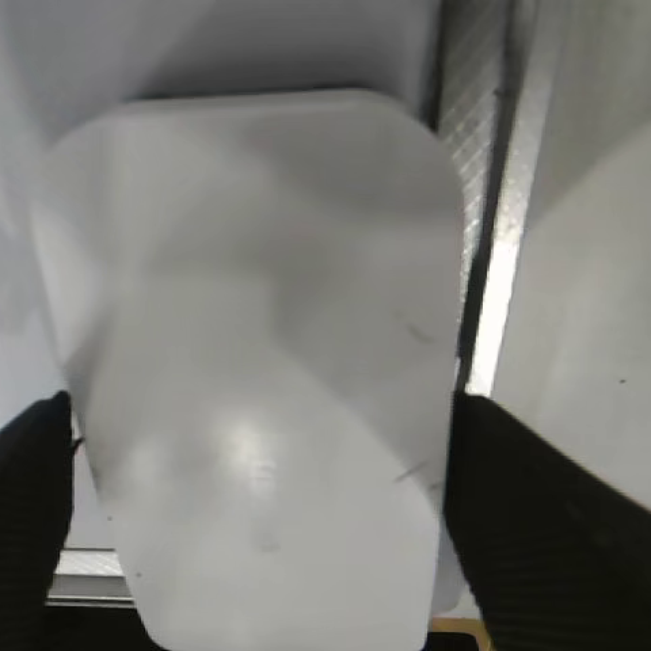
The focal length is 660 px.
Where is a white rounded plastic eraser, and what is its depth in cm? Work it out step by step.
Position in the image: (259, 341)
Opposite edges: (65, 370), (453, 370)
Apparent span = 453 - 65 = 388 px
Actual span ≈ 6.5 cm
Distance from the camera = focal length * actual span / apparent span = 660 * 6.5 / 388 = 11.1 cm
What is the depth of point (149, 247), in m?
0.103
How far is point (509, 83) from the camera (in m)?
0.114
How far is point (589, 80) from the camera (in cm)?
11.4
